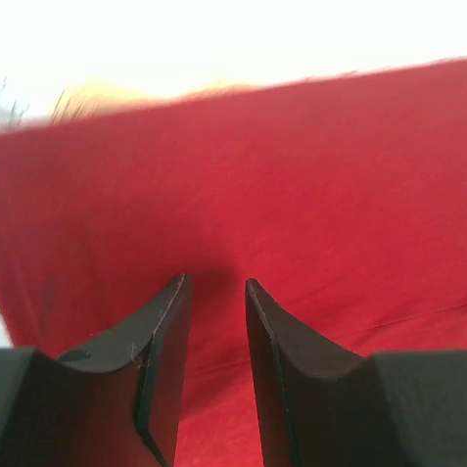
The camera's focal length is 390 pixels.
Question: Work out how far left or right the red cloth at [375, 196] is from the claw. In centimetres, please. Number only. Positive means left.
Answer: -7.0

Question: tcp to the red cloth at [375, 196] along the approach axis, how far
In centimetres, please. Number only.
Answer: 4.0

